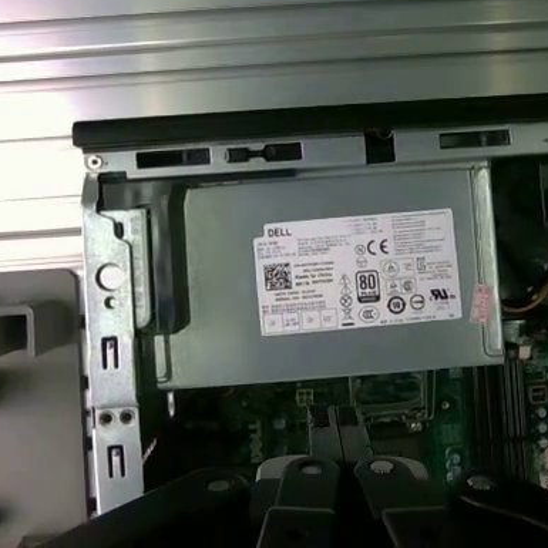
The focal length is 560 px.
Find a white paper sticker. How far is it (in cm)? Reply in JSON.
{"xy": [383, 269], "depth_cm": 21.7}
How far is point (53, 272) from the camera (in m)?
0.366
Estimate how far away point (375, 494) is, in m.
0.103
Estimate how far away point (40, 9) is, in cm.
37.8
